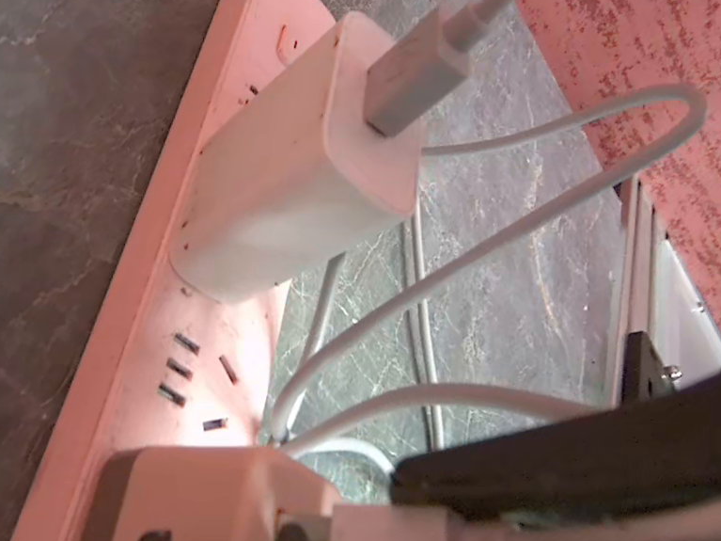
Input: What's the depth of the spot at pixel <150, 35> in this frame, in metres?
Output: Roughly 0.204 metres from the viewpoint.
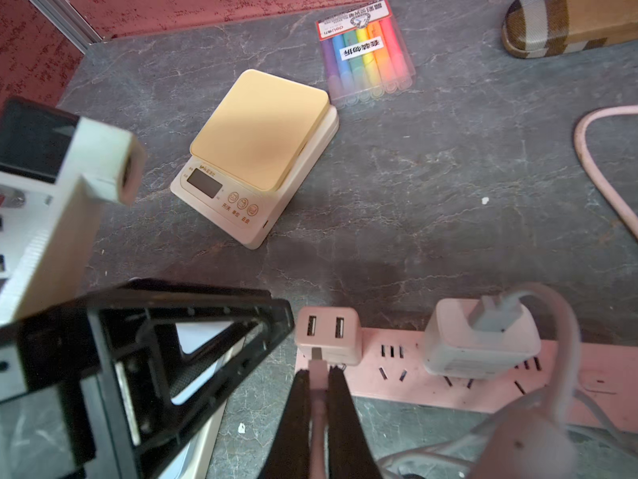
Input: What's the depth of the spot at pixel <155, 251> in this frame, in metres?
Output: Roughly 0.308 metres from the viewpoint.
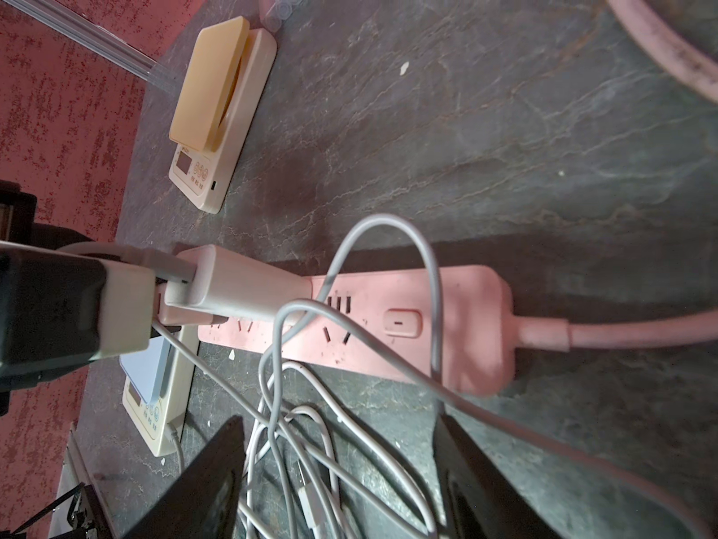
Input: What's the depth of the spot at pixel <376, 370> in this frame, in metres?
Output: Roughly 0.136 metres from the viewpoint.
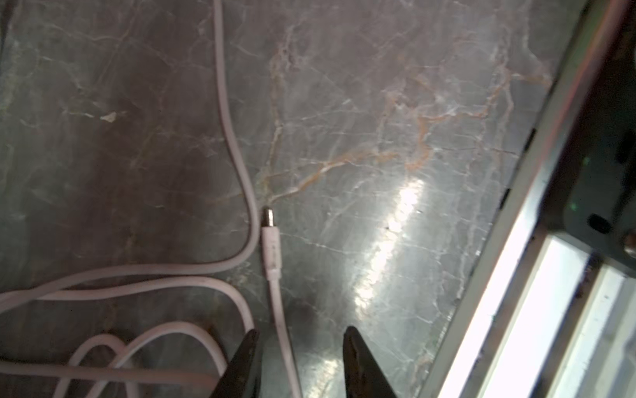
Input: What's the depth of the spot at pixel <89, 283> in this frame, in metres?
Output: Roughly 0.115 metres from the viewpoint.
